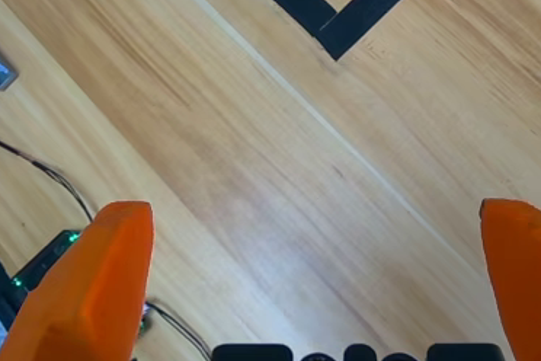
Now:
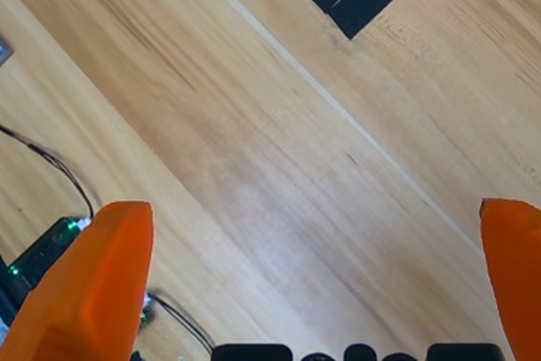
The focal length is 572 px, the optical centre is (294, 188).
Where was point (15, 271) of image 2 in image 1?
[18, 282]
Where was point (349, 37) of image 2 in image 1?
[335, 58]
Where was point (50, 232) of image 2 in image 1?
[52, 244]
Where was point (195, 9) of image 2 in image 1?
[191, 34]
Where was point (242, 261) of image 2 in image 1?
[235, 270]
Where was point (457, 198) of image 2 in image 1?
[438, 209]
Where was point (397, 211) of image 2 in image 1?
[382, 221]
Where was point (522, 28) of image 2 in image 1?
[495, 49]
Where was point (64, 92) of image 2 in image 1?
[67, 112]
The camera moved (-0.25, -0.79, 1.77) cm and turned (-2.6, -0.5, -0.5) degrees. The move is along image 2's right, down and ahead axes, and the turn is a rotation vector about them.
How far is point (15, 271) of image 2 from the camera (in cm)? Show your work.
Match in image 1: (18, 282)
Lens distortion: small
With the camera's turn undone = (18, 282) rotated by (2.6, 0.5, 0.5) degrees = (25, 253)
Disparity in y = 253 − 271 = -18 px
Pixels from centre = 253 − 188 = 65 px
Depth = (focal length × move down − pixels from centre × move ahead) ÷ disparity = (572 × (-0.79) − 65 × 1.77) ÷ (-18) = (-451.88 − 115.05) ÷ (-18) = -566.93 ÷ (-18) = 31.5 cm
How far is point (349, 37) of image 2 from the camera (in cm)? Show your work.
Match in image 1: (335, 58)
Lens distortion: small
With the camera's turn undone = (335, 58) rotated by (2.6, 0.5, 0.5) degrees = (342, 31)
Disparity in x = 342 − 349 = -7 px, too small to triangulate
Estimated depth ≈ 30.2 cm
